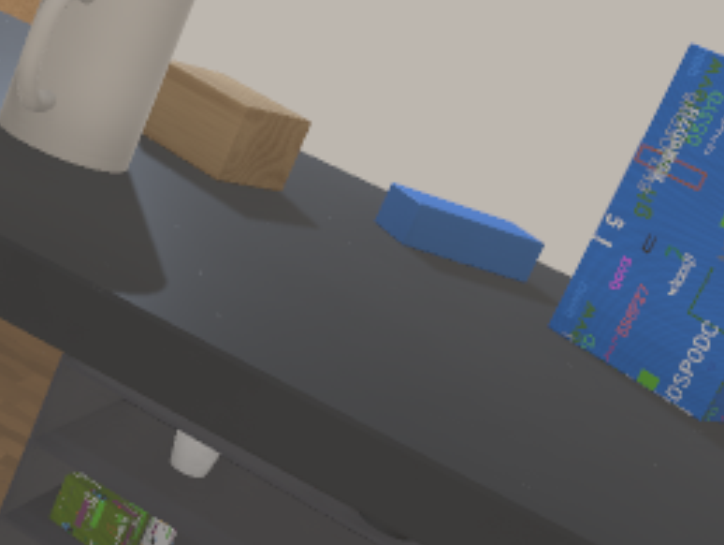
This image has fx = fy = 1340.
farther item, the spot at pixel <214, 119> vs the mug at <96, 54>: spot at pixel <214, 119>
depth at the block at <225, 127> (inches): 29.8
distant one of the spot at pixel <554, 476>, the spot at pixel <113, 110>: spot at pixel <113, 110>
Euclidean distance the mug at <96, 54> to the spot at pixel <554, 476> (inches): 11.6
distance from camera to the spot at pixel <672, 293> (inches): 28.4
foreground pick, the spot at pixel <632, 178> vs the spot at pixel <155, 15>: spot at pixel <155, 15>
